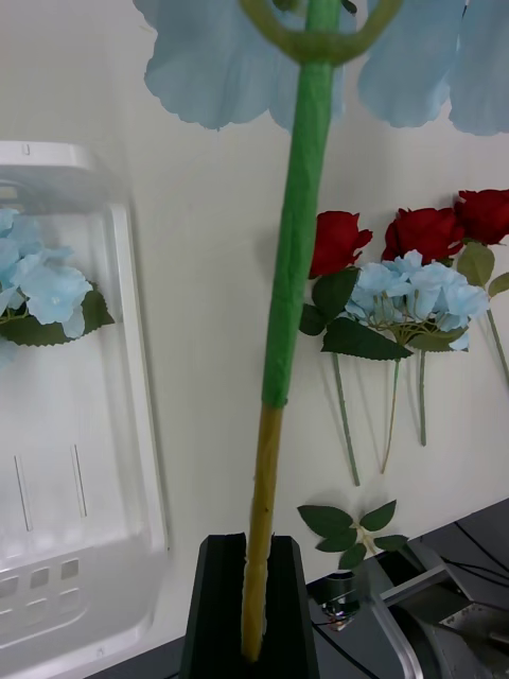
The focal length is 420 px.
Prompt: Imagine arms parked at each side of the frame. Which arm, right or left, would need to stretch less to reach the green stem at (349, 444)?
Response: right

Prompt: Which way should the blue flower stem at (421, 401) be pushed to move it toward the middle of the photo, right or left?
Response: left

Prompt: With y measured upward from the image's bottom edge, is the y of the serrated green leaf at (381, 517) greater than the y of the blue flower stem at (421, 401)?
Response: no

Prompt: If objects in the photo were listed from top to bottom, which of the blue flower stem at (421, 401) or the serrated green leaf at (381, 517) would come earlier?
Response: the blue flower stem

